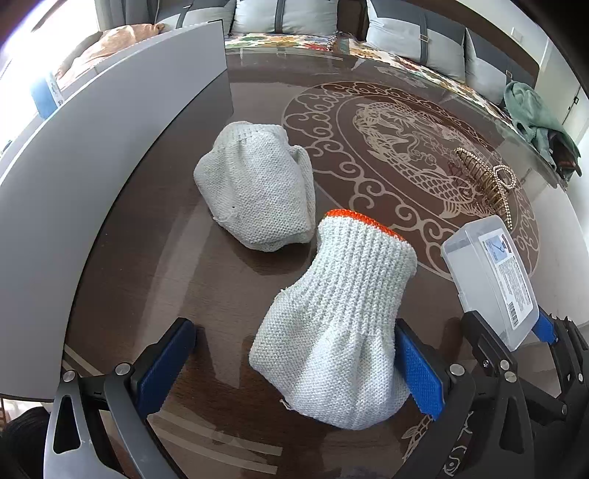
> How far off is point [168, 375] from point [345, 247]? Use centimetres. Leave out the unit.
9.5
> I need to know: is point [200, 256] over 7 centimetres from the camera? Reply YES or NO.
YES
> the depth at point [349, 372]? Use centimetres. Leave out the unit.
7.6
> closer to camera: point [404, 157] or point [168, 375]?
point [168, 375]
> Under 6 centimetres from the camera, point [345, 247]? Reply YES or NO.
NO
